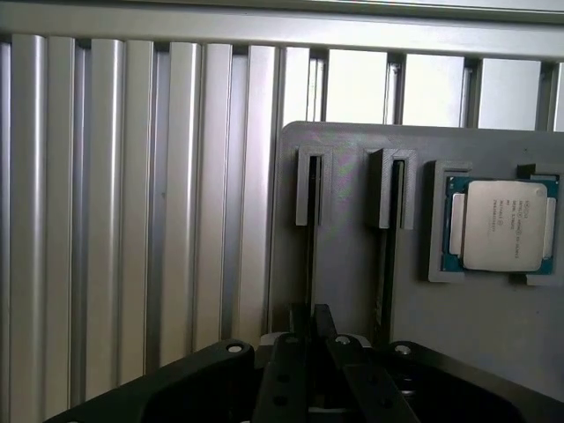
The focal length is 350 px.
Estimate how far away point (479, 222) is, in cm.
15.9
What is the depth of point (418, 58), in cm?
17.7
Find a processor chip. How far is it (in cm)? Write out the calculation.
Location: (498, 226)
Edges: (502, 272), (509, 180)
Size in pixels = sqrt((509 - 502)^2 + (272 - 180)^2) = 92 px
Actual size ≈ 4.3 cm
Depth = focal length * actual size / size in pixels = 350 * 4.3 / 92 = 16.4 cm
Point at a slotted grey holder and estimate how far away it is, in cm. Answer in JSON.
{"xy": [352, 265], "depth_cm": 17.4}
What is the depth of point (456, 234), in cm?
16.1
